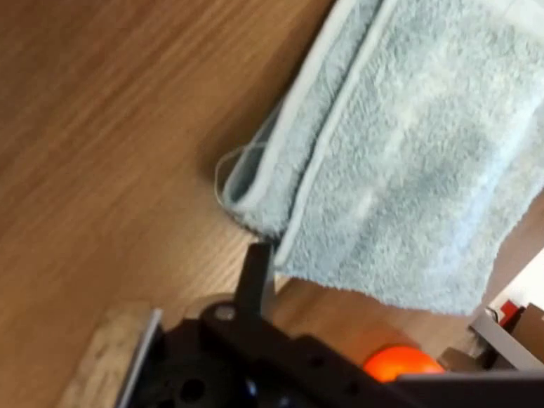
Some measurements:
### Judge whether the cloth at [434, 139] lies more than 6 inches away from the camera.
yes

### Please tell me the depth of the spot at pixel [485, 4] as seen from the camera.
8.6 inches

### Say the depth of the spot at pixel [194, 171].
8.5 inches

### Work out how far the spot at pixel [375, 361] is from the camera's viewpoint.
12.7 inches

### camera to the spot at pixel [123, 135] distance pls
7.8 inches

